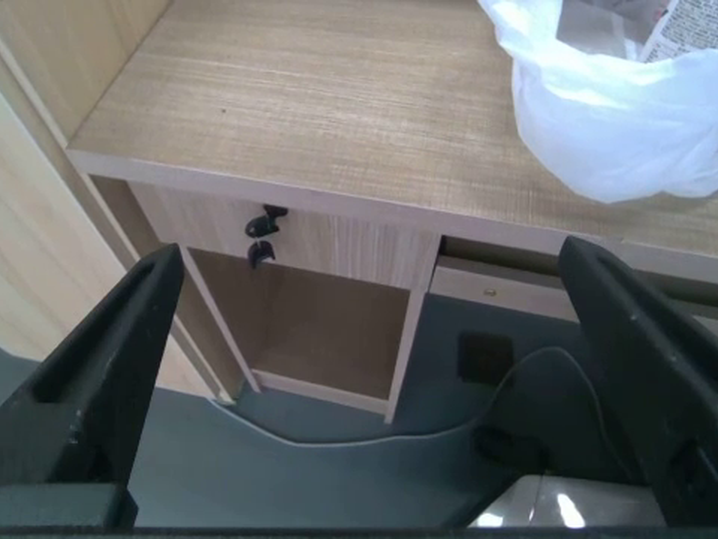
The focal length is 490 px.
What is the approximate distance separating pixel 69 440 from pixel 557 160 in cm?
31.0

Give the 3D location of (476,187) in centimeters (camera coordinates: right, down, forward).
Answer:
(7.9, -5.6, 34.3)

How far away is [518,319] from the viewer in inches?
39.81

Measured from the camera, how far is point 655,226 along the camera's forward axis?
33.5 cm

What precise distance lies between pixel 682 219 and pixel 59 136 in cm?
44.6

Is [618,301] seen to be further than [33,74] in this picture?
No

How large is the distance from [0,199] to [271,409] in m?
0.595

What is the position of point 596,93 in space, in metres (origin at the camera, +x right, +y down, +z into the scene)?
(0.125, -0.093, 0.269)

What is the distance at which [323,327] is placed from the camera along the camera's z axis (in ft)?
2.808

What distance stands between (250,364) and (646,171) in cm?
64.2

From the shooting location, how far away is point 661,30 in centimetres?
33.5

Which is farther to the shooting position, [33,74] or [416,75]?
[416,75]

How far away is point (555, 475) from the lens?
82.9 cm

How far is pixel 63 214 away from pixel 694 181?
0.483 metres

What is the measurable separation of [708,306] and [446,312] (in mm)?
623

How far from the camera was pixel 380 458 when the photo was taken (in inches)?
33.13

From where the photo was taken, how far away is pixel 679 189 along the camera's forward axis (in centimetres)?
33.5

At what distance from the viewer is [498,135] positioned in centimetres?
36.9

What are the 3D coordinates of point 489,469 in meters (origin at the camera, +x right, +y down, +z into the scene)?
(0.218, 0.340, 0.838)

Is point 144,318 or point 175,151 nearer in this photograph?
point 144,318

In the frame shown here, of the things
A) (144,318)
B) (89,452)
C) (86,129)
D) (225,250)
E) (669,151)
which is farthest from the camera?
(225,250)

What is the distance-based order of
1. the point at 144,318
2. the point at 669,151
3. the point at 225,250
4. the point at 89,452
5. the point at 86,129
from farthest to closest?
the point at 225,250 → the point at 86,129 → the point at 669,151 → the point at 144,318 → the point at 89,452

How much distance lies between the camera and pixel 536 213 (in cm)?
33.4
